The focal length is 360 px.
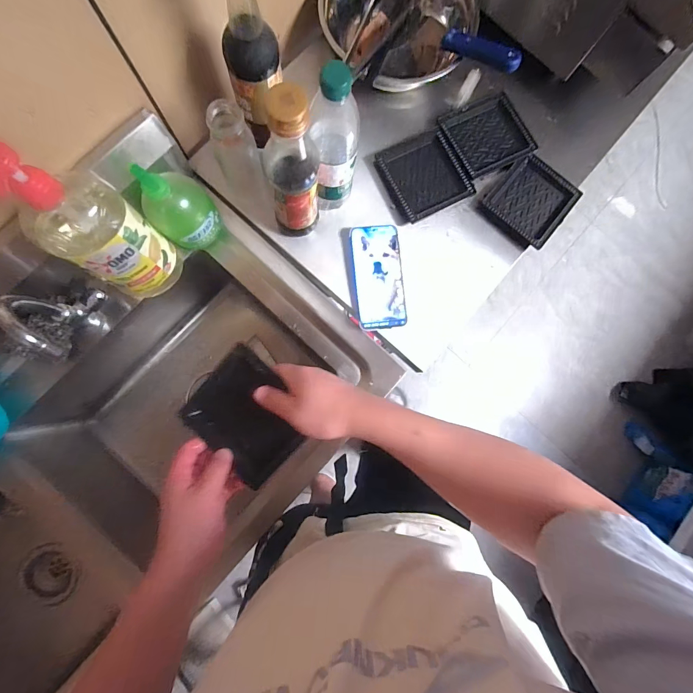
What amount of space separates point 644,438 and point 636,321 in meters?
0.55

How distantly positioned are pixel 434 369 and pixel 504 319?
41.1cm

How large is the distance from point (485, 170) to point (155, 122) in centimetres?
52.6

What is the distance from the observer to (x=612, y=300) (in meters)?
1.72

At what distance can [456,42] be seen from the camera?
22.42 inches

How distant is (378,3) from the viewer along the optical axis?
2.029 feet

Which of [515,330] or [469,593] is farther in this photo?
[515,330]

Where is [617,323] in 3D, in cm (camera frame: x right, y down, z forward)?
(128.4, -11.1, 170.1)

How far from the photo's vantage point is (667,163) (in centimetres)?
181.0

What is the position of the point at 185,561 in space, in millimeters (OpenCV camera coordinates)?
(-162, 216, 361)

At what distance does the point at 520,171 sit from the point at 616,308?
1462mm

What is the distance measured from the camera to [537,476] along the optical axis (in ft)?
1.05

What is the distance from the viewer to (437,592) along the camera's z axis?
30.5 cm

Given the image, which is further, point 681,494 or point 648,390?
point 648,390

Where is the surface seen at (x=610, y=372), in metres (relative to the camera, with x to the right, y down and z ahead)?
(1.231, 0.121, 1.672)

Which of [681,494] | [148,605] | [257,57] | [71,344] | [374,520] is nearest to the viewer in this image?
[148,605]

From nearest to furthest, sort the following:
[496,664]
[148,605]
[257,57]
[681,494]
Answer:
[496,664] → [148,605] → [257,57] → [681,494]

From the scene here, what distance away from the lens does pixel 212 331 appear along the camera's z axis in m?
0.85

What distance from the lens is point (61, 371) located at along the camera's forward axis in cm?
60.7

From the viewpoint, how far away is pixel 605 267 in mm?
1741

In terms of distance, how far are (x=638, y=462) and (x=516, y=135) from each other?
1569 millimetres

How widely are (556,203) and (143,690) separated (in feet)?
2.76

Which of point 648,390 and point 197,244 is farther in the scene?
point 648,390
